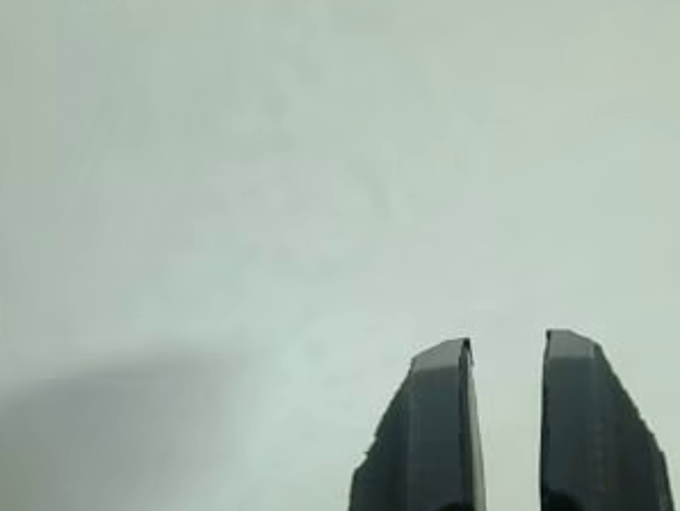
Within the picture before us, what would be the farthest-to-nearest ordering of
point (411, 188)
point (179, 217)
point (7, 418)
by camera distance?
point (411, 188)
point (179, 217)
point (7, 418)

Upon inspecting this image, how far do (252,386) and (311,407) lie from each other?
0.049 ft

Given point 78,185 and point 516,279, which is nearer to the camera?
point 78,185

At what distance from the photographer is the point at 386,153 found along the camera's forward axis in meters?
0.19

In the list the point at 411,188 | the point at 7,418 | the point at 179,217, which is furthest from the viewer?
the point at 411,188

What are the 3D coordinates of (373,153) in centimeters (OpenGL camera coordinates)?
(0.9, 2.6, -18.9)

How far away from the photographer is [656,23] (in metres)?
0.28

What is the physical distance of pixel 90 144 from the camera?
15.3 centimetres

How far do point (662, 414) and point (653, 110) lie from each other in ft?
0.41

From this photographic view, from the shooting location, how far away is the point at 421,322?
18.5 centimetres

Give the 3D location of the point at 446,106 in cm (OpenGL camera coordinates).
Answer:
(3.1, 4.3, -20.6)

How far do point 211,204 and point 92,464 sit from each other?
0.193 ft

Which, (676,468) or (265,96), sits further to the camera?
(676,468)

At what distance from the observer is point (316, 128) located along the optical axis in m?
0.18

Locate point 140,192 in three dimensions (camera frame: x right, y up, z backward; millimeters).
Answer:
(-39, 11, -156)

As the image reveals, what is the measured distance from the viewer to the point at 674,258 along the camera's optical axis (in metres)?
0.26

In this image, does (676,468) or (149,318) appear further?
(676,468)

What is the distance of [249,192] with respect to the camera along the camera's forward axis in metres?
0.17

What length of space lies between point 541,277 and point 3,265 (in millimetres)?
143

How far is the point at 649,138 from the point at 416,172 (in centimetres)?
12.5

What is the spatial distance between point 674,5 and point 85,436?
11.15 inches

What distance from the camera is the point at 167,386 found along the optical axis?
14.9cm

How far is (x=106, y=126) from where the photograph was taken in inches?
6.13
